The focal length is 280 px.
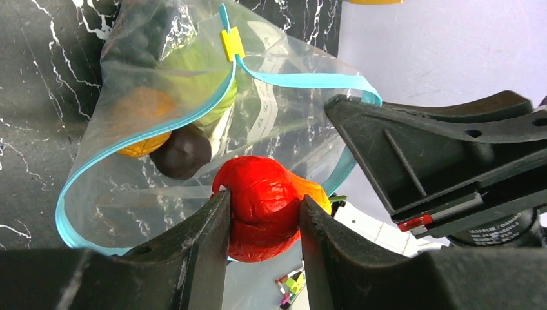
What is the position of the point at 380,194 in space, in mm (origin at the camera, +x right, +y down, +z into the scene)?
(73, 24, 180)

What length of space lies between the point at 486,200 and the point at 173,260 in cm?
17.8

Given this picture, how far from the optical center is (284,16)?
472mm

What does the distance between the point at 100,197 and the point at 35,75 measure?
13.9 centimetres

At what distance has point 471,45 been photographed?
21.28 inches

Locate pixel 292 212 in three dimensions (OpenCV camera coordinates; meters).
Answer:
(0.012, 0.026, 0.135)

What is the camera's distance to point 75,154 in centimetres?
28.0

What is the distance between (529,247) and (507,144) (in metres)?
0.08

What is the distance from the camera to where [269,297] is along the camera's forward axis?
800mm

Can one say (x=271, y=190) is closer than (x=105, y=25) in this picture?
Yes

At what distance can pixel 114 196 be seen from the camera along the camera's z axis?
0.33 m

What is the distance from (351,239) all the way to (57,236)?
1.079ft

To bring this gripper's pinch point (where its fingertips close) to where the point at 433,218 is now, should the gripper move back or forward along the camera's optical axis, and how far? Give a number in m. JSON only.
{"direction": "forward", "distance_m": 0.022}

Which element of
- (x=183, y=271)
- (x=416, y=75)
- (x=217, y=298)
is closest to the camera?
(x=183, y=271)

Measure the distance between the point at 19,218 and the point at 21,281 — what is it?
0.31 metres

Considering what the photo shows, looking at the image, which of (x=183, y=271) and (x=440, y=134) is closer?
(x=183, y=271)

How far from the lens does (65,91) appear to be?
257 millimetres

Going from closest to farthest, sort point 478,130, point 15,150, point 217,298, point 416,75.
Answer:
1. point 217,298
2. point 478,130
3. point 15,150
4. point 416,75

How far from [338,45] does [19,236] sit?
0.66 meters

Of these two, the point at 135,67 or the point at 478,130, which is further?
the point at 135,67

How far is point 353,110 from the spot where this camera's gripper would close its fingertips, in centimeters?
7.1

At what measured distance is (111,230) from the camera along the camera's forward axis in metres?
0.34

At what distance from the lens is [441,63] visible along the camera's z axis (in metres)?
0.58

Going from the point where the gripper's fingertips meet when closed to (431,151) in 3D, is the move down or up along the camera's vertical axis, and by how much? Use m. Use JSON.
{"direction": "up", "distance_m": 0.022}

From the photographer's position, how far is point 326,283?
0.07 m

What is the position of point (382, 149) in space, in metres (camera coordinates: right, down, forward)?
(0.070, -0.005, 0.170)

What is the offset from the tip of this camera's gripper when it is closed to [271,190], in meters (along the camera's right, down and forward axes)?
(0.003, -0.003, -0.015)
